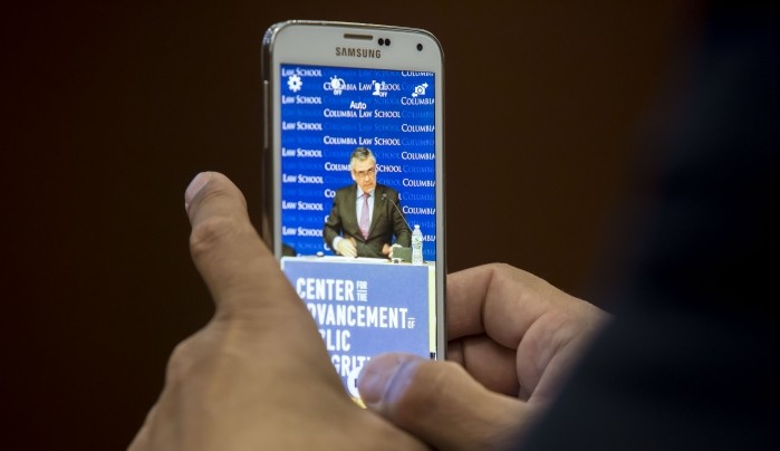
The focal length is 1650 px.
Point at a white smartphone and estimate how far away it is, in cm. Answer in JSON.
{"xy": [358, 184], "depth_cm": 61.0}
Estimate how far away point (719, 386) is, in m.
0.368
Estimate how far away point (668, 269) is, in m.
0.365
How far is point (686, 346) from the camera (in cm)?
36.9
